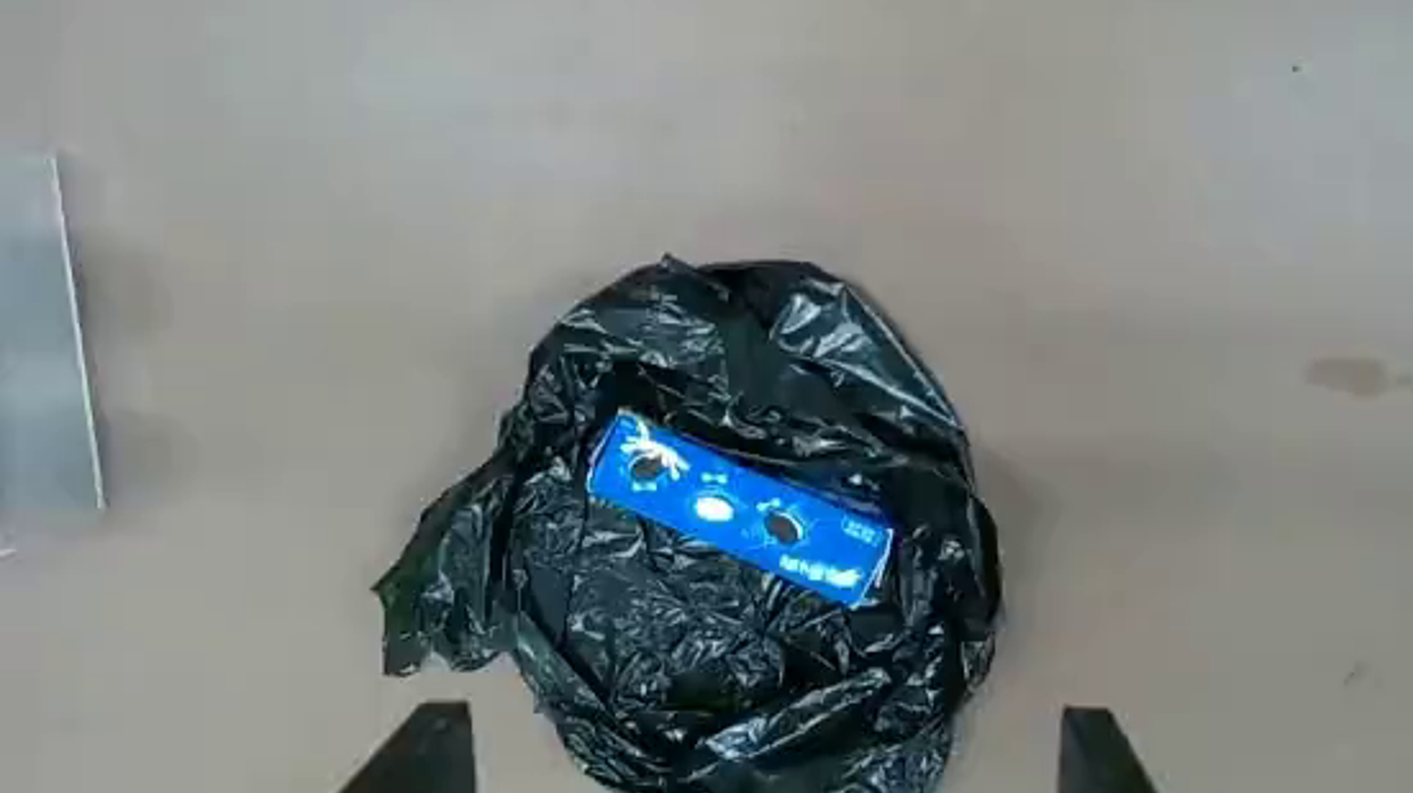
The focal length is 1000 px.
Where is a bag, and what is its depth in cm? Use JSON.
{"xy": [721, 568], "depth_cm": 64.9}
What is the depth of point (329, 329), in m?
0.625
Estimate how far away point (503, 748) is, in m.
0.685
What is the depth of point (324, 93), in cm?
59.5
